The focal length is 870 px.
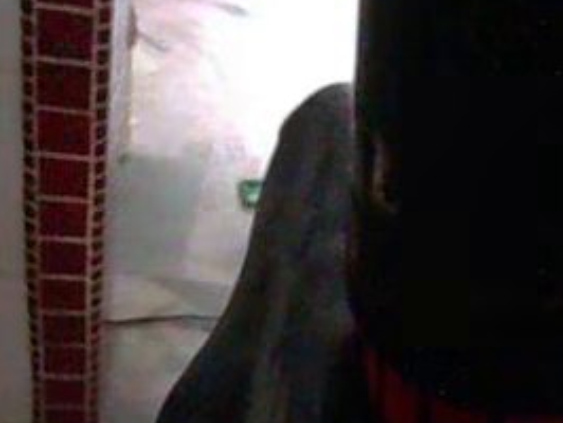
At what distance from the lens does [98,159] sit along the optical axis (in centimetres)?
86.0

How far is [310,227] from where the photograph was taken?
7.3cm

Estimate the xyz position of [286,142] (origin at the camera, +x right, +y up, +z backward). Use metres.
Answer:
(0.001, 0.007, -0.090)

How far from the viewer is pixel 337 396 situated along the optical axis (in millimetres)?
61

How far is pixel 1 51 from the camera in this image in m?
0.800

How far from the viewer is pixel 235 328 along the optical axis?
6.7cm

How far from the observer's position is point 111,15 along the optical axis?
0.778 meters

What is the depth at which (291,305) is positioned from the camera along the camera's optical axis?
6.6 centimetres

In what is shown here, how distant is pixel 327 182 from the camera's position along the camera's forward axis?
0.078m

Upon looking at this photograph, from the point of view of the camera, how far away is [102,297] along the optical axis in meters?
0.966

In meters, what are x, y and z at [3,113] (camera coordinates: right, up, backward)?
(-0.252, 0.092, -0.838)
